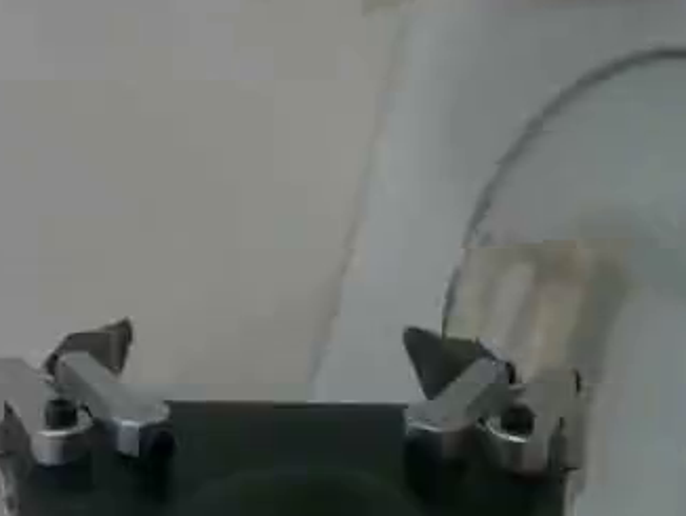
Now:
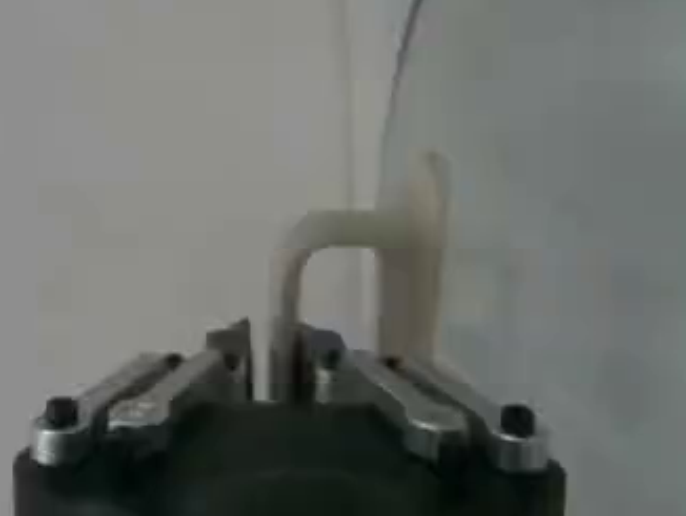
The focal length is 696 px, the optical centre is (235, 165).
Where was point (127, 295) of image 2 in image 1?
[131, 244]
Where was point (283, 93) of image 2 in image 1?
[305, 120]
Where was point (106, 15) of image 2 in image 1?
[184, 15]
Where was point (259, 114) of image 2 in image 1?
[282, 131]
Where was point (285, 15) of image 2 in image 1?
[326, 59]
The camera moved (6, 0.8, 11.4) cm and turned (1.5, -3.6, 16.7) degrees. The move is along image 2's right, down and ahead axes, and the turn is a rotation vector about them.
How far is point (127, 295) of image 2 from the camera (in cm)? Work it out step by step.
Match in image 1: (131, 244)
Lens distortion: small
With the camera's turn undone = (131, 244) rotated by (-1.5, 3.6, -16.7) degrees = (204, 282)
Shift in x = 204 - 127 = 77 px
Pixels from centre = 204 - 235 = -31 px
Depth = (focal length × move right - pixels from centre × move ahead) / shift = (696 × 6 - (-31) × 11.4) / 77 = (4176 - (-353.4)) / 77 = 4529.4 / 77 = 58.8 cm
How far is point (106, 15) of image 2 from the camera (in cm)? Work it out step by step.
Match in image 1: (184, 15)
Lens distortion: small
With the camera's turn undone = (184, 15) rotated by (-1.5, 3.6, -16.7) degrees = (189, 49)
Shift in x = 189 - 106 = 83 px
Pixels from centre = 189 - 235 = -46 px
Depth = (focal length × move right - pixels from centre × move ahead) / shift = (696 × 6 - (-46) × 11.4) / 83 = (4176 - (-524.4)) / 83 = 4700.4 / 83 = 56.6 cm
